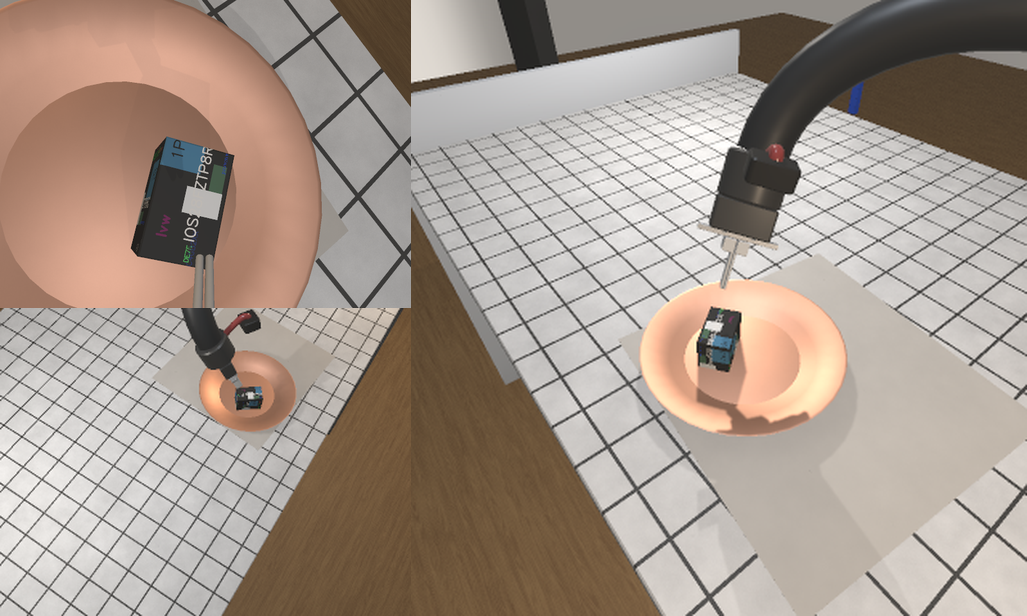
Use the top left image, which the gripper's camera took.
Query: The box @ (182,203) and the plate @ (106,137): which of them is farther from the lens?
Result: the plate
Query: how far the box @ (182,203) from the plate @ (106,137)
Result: ~73 millimeters
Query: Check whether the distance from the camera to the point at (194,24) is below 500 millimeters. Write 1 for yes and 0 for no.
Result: 1
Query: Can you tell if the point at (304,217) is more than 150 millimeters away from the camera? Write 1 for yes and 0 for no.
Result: 1
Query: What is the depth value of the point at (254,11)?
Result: ~272 millimeters
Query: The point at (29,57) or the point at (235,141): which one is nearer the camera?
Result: the point at (29,57)
